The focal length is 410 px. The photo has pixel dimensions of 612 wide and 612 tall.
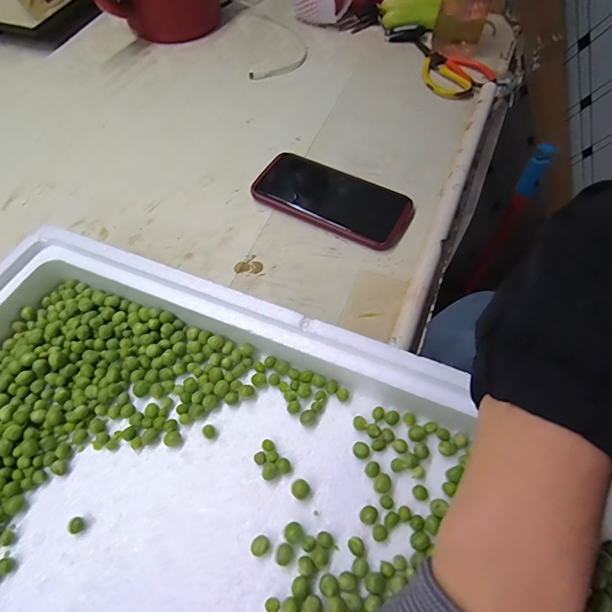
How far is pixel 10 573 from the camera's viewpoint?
0.259 meters

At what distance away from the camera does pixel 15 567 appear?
0.261m

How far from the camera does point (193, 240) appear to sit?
1.453ft

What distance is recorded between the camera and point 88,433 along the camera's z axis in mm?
304

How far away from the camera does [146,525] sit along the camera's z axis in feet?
0.882

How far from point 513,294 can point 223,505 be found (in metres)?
0.220

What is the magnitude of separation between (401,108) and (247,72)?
9.47 inches

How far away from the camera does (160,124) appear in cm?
56.4

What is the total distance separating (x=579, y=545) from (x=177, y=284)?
0.291 meters

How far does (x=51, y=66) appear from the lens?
2.112ft

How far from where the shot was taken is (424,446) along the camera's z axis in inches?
10.98

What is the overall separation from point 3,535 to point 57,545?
1.45 inches

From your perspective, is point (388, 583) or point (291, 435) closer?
point (388, 583)

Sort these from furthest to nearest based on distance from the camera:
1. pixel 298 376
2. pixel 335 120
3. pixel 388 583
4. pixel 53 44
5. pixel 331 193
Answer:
1. pixel 53 44
2. pixel 335 120
3. pixel 331 193
4. pixel 298 376
5. pixel 388 583

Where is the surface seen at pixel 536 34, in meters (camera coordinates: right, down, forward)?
(0.403, -0.476, 0.721)

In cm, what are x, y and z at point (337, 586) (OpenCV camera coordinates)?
(1.9, 16.4, 24.0)

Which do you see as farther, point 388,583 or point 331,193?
point 331,193

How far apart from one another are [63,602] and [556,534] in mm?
273

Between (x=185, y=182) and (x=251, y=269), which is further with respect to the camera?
(x=185, y=182)

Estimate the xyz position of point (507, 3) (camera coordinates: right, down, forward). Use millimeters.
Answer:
(347, -521, 710)

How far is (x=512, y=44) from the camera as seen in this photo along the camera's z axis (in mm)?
663

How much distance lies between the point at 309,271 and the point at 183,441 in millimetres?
201

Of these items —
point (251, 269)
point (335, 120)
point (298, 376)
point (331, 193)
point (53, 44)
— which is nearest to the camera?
point (298, 376)
